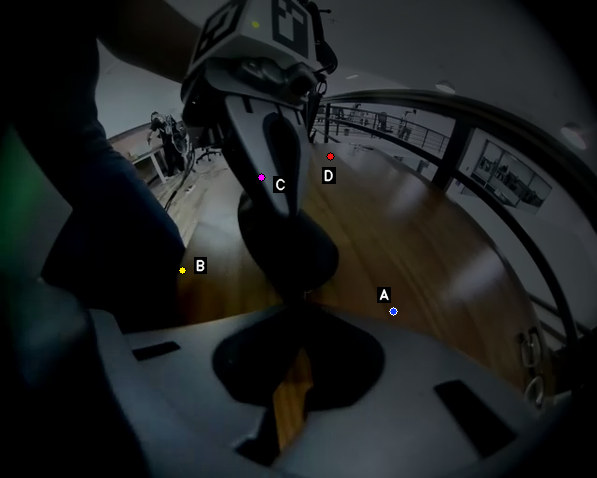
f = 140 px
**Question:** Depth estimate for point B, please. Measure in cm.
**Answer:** 14.7

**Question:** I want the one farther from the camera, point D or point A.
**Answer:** point D

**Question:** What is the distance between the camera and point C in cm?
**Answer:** 8.8

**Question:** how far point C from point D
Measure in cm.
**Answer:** 41.3

